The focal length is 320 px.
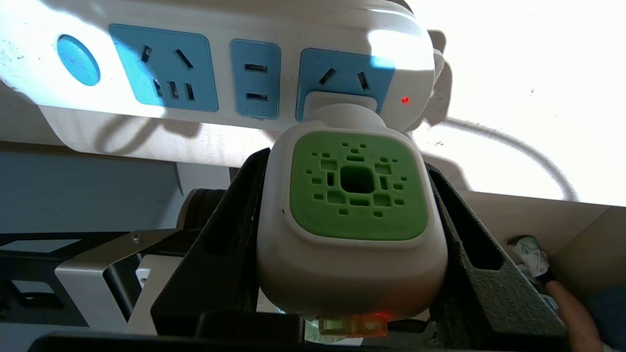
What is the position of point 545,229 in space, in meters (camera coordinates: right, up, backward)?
(0.989, -0.224, -1.316)

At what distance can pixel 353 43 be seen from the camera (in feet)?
0.398

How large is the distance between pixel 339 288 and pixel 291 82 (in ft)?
0.290

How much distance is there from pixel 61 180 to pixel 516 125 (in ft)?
4.428

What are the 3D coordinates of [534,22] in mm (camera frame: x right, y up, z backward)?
(103, 72, -144)

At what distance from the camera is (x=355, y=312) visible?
74mm

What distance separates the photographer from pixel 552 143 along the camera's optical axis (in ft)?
0.634

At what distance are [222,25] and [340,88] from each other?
0.052 meters

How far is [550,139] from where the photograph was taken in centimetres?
19.1

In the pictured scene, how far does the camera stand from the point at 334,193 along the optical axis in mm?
80

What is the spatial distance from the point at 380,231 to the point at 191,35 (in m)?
0.107

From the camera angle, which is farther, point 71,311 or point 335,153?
point 71,311

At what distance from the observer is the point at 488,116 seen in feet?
0.594

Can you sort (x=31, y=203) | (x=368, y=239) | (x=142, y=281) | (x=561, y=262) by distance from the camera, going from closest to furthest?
1. (x=368, y=239)
2. (x=142, y=281)
3. (x=31, y=203)
4. (x=561, y=262)

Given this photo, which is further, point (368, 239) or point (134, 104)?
point (134, 104)

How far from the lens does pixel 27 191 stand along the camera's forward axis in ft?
3.436

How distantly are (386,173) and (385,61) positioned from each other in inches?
2.34

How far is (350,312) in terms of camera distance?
7.4 cm

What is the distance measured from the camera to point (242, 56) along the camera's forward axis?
129 mm

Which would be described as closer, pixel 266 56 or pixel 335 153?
pixel 335 153

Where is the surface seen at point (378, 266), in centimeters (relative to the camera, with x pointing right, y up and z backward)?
(1.5, -2.0, -7.1)

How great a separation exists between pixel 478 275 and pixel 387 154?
0.123 feet

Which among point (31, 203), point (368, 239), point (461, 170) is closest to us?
point (368, 239)
